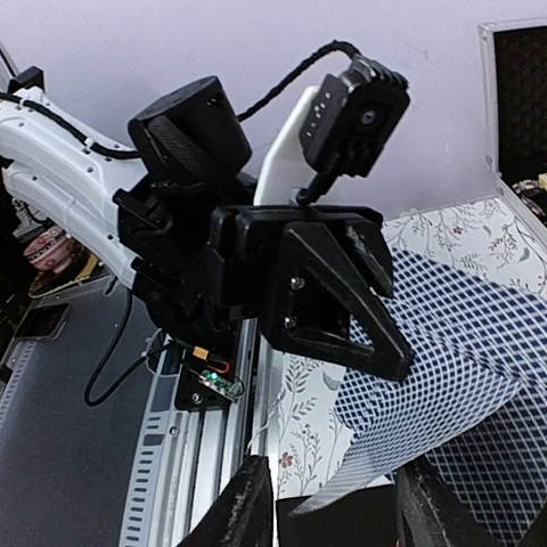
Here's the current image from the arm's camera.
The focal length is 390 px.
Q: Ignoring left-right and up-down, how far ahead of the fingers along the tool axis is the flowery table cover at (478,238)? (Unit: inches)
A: Roughly 14.8 inches ahead of the tips.
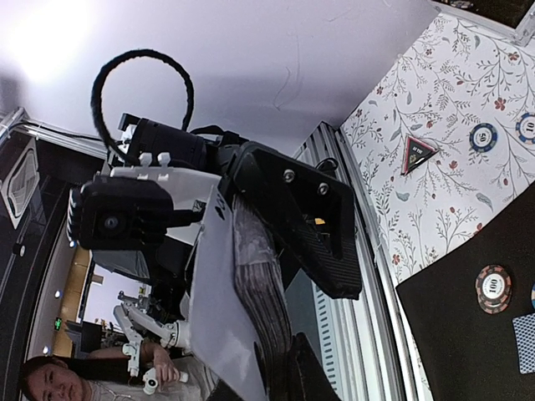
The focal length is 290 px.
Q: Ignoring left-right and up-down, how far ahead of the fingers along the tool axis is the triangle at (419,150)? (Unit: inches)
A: Roughly 11.7 inches ahead of the tips.
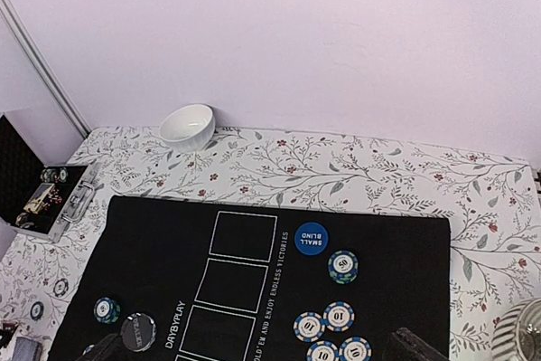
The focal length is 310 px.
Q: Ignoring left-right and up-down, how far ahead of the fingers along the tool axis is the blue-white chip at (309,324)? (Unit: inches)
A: Roughly 7.8 inches ahead of the tips.
